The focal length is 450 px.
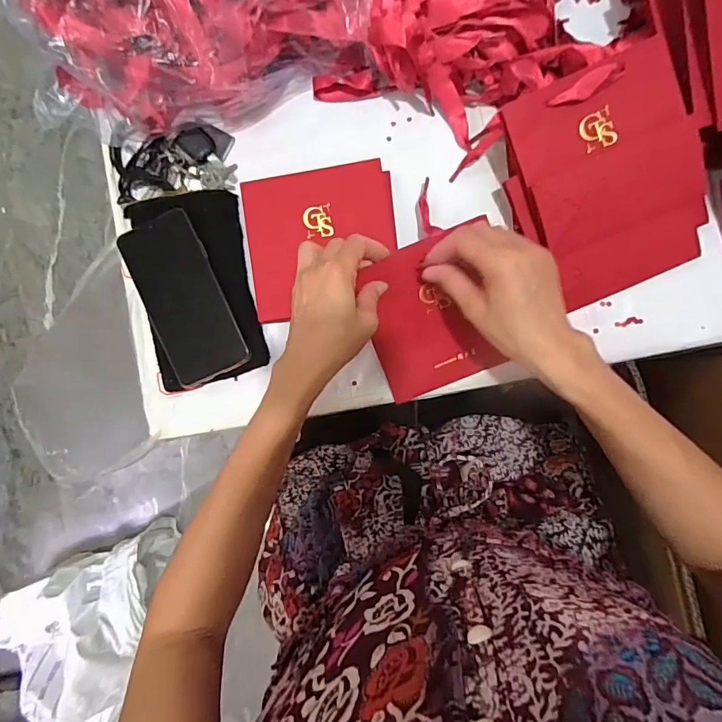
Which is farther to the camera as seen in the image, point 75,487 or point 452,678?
point 75,487

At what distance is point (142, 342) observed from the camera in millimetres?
456

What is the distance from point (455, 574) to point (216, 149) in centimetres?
44.6

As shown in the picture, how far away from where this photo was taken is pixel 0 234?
1285 mm

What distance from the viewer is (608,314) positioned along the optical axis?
44.7 centimetres

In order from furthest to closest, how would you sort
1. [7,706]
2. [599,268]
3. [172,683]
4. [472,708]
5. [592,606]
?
[7,706] → [599,268] → [172,683] → [592,606] → [472,708]

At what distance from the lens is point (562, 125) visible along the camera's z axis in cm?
39.4

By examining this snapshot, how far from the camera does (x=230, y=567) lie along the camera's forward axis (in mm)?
334

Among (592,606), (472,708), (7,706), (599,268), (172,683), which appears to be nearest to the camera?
(472,708)

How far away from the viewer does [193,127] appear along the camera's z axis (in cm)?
45.2

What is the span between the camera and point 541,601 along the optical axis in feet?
0.821

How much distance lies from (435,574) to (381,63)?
0.428 m

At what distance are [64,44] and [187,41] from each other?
0.111 meters

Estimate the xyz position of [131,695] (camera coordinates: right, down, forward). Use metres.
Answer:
(-0.151, 0.219, 0.296)

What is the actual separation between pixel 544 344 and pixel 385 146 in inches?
10.33

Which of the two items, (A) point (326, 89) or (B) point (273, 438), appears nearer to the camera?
(B) point (273, 438)

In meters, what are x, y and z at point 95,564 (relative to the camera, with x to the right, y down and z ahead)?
(-0.690, 0.526, 1.148)

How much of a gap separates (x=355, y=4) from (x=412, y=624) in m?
0.483

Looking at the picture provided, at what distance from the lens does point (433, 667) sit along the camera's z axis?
0.227 metres

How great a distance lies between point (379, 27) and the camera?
0.387m

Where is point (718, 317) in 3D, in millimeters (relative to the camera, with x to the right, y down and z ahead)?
(331, -42, 440)

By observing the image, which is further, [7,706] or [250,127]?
[7,706]

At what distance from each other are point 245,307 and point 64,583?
1119 millimetres
